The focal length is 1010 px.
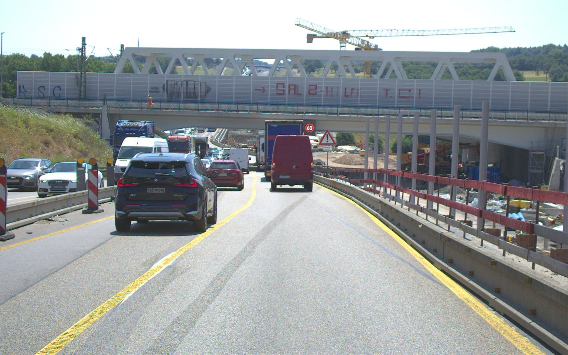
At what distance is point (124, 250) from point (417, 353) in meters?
8.99

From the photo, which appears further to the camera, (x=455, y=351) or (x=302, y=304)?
(x=302, y=304)

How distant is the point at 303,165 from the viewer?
46.7m

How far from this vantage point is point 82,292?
11322mm

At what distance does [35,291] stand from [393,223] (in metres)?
13.4

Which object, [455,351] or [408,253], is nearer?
[455,351]

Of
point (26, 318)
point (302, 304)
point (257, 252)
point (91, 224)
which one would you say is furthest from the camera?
point (91, 224)

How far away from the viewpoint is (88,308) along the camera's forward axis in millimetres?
9980

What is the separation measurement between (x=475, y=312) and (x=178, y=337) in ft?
10.9

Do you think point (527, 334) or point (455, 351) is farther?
point (527, 334)

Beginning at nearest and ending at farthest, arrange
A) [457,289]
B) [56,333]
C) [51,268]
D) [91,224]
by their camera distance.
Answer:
[56,333]
[457,289]
[51,268]
[91,224]

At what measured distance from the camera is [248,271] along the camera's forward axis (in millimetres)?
13517

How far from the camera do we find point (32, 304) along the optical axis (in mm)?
10356

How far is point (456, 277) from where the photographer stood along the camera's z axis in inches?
514

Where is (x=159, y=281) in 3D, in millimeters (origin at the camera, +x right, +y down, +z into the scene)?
(-1490, 1299, 12306)

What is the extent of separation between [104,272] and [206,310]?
3.49 metres

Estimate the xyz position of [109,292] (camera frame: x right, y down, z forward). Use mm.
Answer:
(-1890, 1292, 11135)

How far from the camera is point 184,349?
317 inches

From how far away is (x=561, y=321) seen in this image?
8.27 m

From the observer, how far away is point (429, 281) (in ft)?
41.6

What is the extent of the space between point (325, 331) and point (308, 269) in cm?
480

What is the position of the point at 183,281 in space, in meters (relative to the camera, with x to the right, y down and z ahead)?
(-1.20, 1.30, 12.31)

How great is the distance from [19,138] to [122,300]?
208 feet
